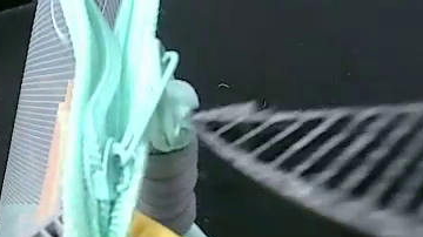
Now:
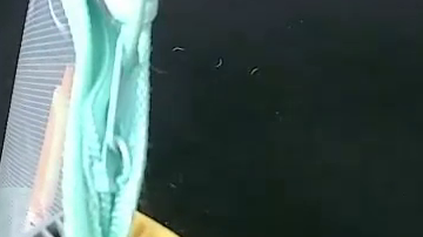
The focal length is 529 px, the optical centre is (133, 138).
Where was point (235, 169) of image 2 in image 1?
[272, 211]
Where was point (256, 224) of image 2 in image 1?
out of view
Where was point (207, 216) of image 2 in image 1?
out of view
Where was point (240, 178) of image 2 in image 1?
[276, 221]
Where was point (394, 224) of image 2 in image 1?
out of view
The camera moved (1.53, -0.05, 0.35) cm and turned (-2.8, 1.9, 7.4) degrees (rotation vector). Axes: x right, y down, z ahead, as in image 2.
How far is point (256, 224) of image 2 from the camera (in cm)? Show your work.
Match in image 1: out of view, so can't triangulate
Estimated depth ≈ 30.3 cm
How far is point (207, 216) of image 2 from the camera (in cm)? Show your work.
Match in image 1: out of view, so can't triangulate
Estimated depth ≈ 31.2 cm
